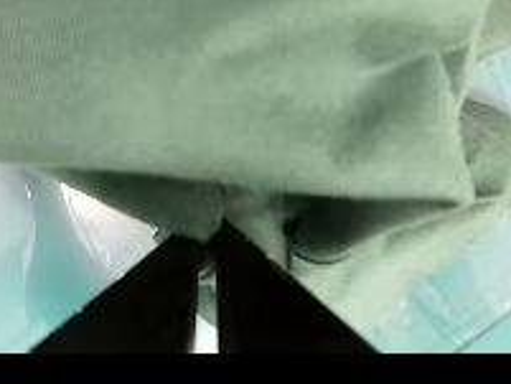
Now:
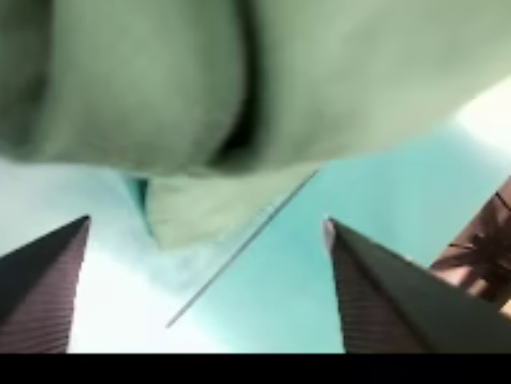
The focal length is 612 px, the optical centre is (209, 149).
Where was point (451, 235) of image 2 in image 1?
out of view
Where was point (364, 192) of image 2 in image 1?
out of view
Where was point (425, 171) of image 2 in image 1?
out of view
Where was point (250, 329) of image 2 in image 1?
out of view
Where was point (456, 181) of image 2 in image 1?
out of view
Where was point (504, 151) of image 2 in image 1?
out of view
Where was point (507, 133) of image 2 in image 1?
out of view
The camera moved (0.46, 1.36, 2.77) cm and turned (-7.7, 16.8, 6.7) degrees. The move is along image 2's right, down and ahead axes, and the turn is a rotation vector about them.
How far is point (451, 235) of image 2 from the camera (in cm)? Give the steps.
In image 1: out of view, so can't triangulate
Depth ≈ 47.1 cm
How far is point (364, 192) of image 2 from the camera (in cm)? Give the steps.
In image 1: out of view, so can't triangulate
Depth ≈ 39.6 cm
